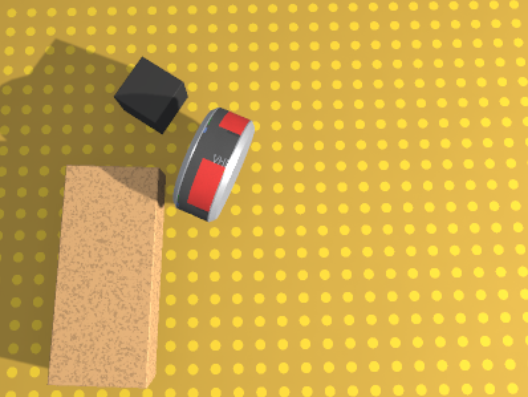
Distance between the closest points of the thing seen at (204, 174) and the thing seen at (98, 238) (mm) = 13
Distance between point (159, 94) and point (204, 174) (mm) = 91
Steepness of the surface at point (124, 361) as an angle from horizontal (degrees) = 0
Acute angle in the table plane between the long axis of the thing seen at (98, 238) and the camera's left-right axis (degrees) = 89
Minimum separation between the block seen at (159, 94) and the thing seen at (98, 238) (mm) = 36
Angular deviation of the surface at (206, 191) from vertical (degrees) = 53
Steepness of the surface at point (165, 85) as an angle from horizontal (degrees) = 0
